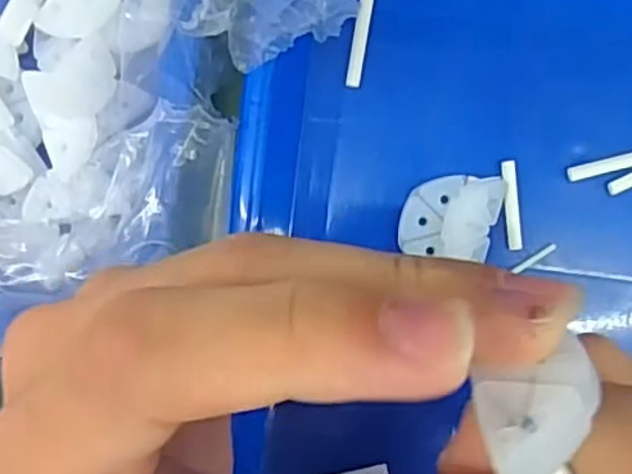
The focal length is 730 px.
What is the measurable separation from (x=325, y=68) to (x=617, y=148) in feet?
0.372

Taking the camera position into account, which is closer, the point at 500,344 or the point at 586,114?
the point at 500,344

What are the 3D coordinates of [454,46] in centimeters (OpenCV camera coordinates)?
(5.2, -7.1, 27.8)

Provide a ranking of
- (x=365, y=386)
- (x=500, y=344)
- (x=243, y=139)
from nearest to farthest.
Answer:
1. (x=365, y=386)
2. (x=500, y=344)
3. (x=243, y=139)

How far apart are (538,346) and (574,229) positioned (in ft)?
0.580

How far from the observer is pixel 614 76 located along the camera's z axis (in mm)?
273

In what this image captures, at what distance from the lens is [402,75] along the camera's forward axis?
0.922 ft

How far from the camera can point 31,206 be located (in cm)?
27.6

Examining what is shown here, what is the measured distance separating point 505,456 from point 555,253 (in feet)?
0.603

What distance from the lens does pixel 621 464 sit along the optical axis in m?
0.112

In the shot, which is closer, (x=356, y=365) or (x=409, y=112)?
(x=356, y=365)

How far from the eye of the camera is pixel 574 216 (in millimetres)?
276

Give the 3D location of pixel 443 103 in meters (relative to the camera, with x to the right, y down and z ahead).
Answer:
(0.049, -0.050, 0.280)

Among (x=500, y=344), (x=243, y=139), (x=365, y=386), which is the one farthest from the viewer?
(x=243, y=139)

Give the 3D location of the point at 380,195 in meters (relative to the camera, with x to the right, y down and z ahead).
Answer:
(0.025, -0.016, 0.286)

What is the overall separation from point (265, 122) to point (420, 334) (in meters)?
0.181

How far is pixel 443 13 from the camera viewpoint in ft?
0.909

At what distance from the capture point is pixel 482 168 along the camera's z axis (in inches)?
11.02

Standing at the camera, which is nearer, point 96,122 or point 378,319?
point 378,319

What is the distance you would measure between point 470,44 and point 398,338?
20.8 centimetres

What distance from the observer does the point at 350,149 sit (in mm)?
286

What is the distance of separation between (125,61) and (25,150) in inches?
2.01

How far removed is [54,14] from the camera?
0.881ft
